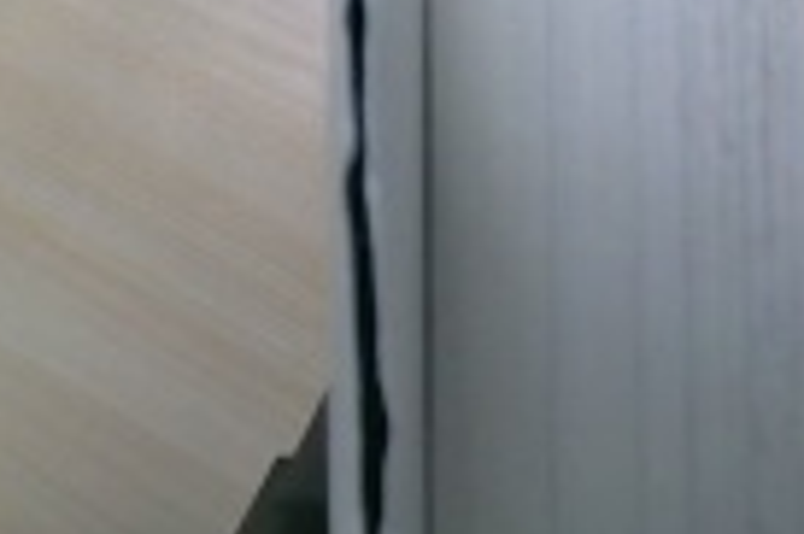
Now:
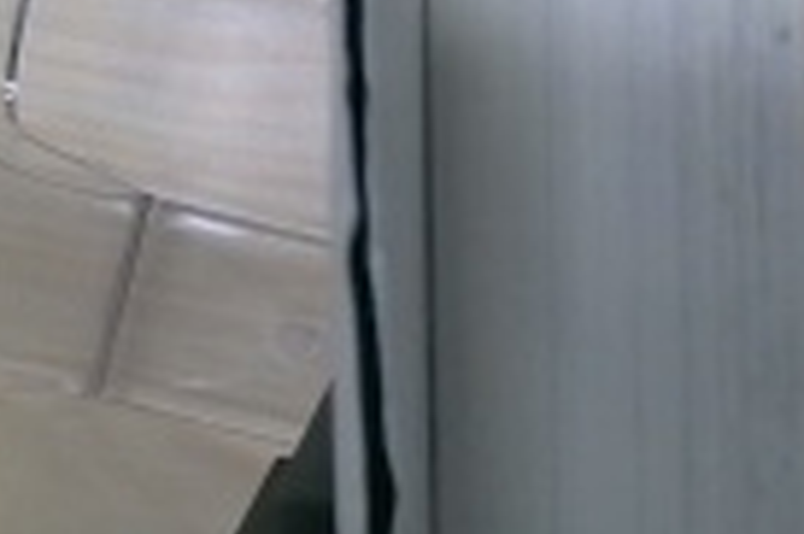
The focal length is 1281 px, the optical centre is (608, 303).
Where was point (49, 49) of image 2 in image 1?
out of view
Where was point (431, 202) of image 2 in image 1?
moved
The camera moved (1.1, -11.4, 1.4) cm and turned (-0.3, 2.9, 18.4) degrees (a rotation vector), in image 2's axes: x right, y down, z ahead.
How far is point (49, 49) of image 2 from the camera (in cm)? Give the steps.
Same point in image 1: out of view, so can't triangulate
Depth by eye ≈ 28.7 cm
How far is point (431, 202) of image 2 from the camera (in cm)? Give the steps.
Same point in image 1: it moved, so can't triangulate
Depth by eye ≈ 6.5 cm
